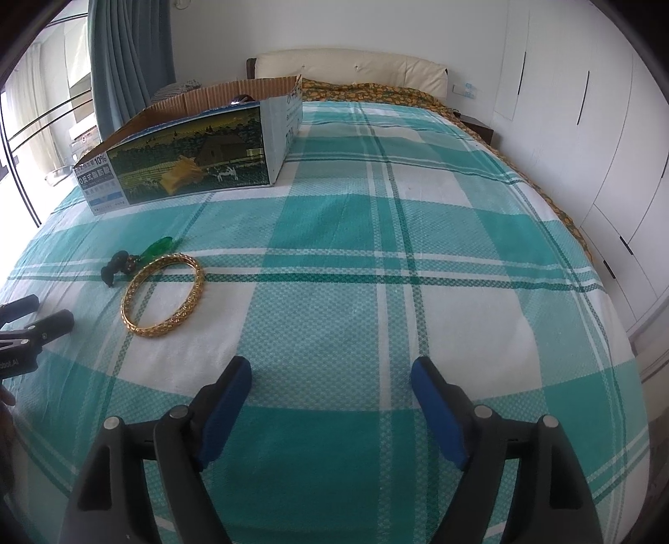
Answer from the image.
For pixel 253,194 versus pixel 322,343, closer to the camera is pixel 322,343.
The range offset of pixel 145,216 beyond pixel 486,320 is 8 centimetres.
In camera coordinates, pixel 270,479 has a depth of 9 centimetres.
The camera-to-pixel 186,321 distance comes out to 14 centimetres.
